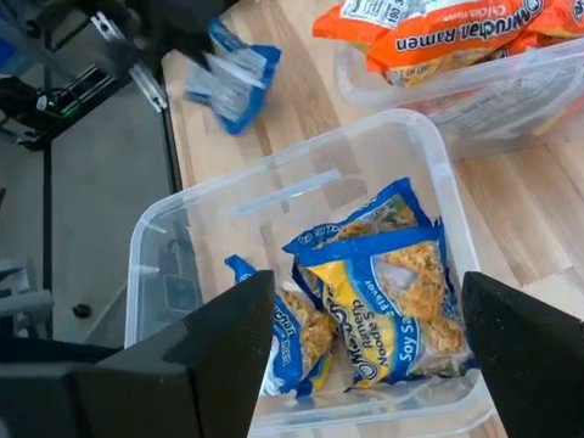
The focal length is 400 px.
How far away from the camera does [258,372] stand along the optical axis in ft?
0.300

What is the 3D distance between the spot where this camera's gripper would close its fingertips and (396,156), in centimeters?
18.8

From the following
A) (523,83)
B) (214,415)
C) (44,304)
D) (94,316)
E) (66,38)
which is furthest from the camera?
(66,38)

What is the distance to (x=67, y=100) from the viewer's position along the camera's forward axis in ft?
2.503

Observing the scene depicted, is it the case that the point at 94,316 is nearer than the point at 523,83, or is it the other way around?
the point at 523,83

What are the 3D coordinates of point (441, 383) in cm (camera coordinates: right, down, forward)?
(11.5, 12.7, 29.1)

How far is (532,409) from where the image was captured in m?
0.070

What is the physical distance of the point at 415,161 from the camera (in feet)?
0.850

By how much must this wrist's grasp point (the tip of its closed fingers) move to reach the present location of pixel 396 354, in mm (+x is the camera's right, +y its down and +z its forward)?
(58, 85, 190)

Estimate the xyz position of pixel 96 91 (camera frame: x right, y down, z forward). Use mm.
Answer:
(-342, -224, 736)

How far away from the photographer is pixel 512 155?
0.344 meters

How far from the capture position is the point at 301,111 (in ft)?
1.627

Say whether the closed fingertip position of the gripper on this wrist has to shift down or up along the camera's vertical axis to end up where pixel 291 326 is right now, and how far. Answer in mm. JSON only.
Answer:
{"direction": "down", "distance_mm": 67}

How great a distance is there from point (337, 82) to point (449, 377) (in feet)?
0.792

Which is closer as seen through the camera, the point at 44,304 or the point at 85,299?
the point at 44,304

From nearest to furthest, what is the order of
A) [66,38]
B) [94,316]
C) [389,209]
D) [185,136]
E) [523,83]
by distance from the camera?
[523,83]
[389,209]
[185,136]
[94,316]
[66,38]

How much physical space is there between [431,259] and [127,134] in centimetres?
214.4

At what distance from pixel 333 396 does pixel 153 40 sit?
1.235 ft

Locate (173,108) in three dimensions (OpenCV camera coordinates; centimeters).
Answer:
(-18.1, -17.0, 63.5)

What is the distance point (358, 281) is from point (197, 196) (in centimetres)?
14.7

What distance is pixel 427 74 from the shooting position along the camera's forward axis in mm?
242

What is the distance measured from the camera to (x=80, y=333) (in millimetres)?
1792

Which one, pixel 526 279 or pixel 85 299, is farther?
pixel 85 299

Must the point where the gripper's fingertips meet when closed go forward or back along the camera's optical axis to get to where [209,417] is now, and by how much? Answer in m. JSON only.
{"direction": "back", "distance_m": 0.042}

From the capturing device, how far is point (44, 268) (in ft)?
6.889

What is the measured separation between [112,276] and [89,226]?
1.199 feet

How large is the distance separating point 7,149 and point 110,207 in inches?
51.06
